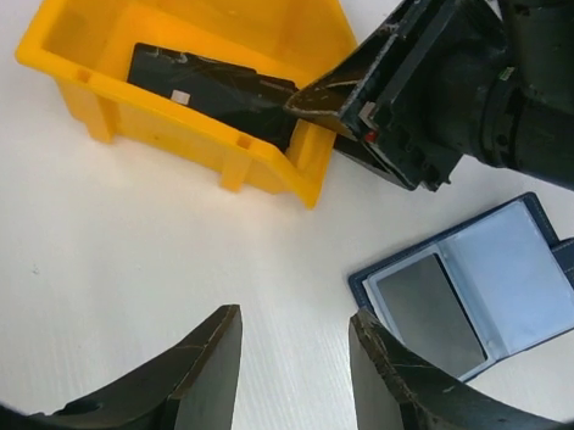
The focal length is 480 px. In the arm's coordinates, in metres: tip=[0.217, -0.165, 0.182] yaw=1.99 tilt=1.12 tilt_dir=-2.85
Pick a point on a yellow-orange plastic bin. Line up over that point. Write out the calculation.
Yellow-orange plastic bin: at (273, 21)
Where the gripper would land: (229, 345)
Error right in the picture: about 0.021 m
Error up in the picture: about 0.218 m
Picture right, in the arm's axes = (cos(yaw), sin(yaw)) = (cos(1.99), sin(1.99)) = (-0.407, 0.913)
Picture up, in the arm's axes = (-sin(yaw), cos(yaw)) = (-0.913, -0.407)
Move = error right * picture right + error up * picture up = 0.021 * (-0.407, 0.913) + 0.218 * (-0.913, -0.407) = (-0.208, -0.070) m
New position = tip + move = (0.217, -0.165) + (-0.208, -0.070) = (0.009, -0.235) m
Distance to move = sqrt((-0.208)^2 + (-0.070)^2) = 0.219 m
Lined up to begin with (within 0.02 m)? 0.219 >= 0.02, so no
